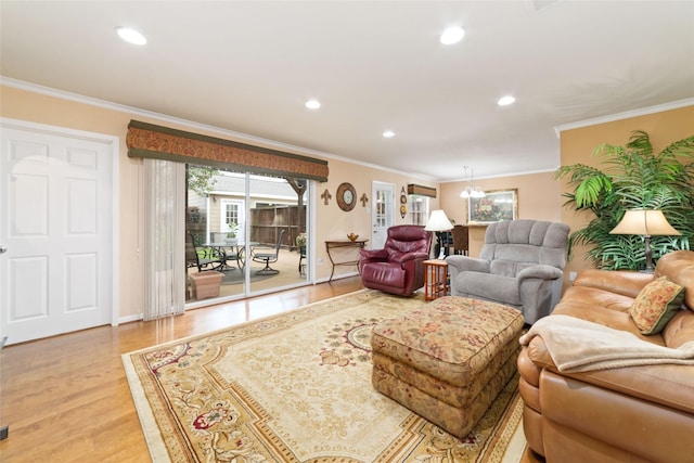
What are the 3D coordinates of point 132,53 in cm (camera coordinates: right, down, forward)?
(-162, -134, 209)

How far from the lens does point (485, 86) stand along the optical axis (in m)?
2.59

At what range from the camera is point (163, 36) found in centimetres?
190

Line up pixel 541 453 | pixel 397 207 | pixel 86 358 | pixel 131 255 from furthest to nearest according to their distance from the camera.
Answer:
1. pixel 397 207
2. pixel 131 255
3. pixel 86 358
4. pixel 541 453

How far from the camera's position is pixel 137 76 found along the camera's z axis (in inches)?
94.7

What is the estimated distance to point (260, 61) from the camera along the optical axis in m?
2.19

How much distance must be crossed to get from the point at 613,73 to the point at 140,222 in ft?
16.0

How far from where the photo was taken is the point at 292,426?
4.94 ft

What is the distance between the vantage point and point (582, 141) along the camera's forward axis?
11.8 ft

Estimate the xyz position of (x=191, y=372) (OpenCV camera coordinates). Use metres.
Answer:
(-1.14, 1.03, 2.03)

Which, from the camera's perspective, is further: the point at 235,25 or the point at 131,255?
the point at 131,255

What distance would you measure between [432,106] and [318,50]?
61.0 inches

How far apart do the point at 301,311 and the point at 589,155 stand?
411cm

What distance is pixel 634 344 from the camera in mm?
1049

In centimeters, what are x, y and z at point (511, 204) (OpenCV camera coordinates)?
(432, -71, 729)

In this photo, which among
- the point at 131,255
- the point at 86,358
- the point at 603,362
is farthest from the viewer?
the point at 131,255

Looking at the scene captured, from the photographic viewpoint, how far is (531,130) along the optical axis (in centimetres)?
390

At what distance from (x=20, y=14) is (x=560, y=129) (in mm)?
5289

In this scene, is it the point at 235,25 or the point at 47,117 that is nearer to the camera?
the point at 235,25

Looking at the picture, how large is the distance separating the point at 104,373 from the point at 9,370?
2.46ft

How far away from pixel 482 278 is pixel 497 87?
77.0 inches

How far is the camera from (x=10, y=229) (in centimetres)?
252
